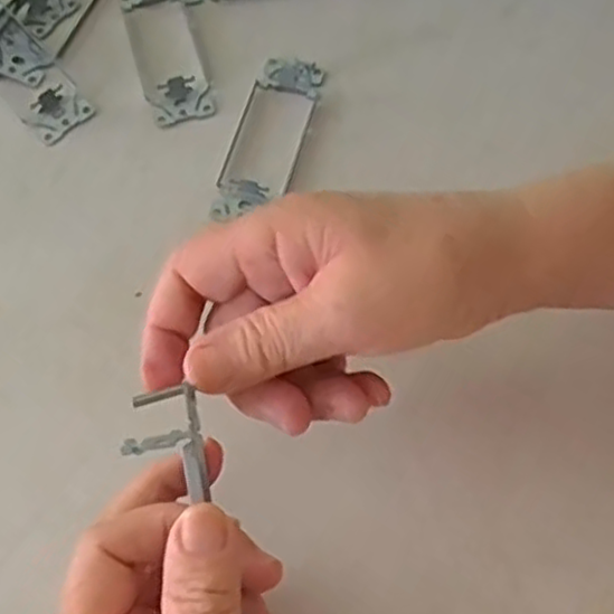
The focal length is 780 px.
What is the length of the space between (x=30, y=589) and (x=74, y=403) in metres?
0.082

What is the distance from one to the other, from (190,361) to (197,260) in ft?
0.126

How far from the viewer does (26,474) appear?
0.347m

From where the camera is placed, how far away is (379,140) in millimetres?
422

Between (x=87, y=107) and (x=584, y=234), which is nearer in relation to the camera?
(x=584, y=234)

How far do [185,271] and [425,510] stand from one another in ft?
0.483

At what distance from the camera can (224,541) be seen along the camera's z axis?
10.06 inches

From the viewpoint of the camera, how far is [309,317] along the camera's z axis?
10.55 inches

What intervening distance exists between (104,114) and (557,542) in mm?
312

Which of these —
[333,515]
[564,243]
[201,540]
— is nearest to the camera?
[201,540]

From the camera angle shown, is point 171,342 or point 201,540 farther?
point 171,342

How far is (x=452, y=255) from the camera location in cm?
26.7

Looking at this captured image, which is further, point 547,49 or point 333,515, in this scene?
point 547,49

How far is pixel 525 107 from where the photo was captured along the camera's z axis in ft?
1.385

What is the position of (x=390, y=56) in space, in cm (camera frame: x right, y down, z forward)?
(4.7, -14.0, 44.0)

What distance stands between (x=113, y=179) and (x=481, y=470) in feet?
0.765

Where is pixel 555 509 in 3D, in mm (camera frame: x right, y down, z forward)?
(108, 88, 338)

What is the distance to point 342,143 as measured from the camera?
419mm

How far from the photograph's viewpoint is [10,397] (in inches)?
14.28

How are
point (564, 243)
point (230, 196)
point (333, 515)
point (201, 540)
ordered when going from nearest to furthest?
1. point (201, 540)
2. point (564, 243)
3. point (333, 515)
4. point (230, 196)

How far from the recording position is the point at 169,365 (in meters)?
0.294

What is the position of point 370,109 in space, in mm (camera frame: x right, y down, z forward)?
(35, -107, 426)

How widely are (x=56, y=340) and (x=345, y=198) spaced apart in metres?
0.169
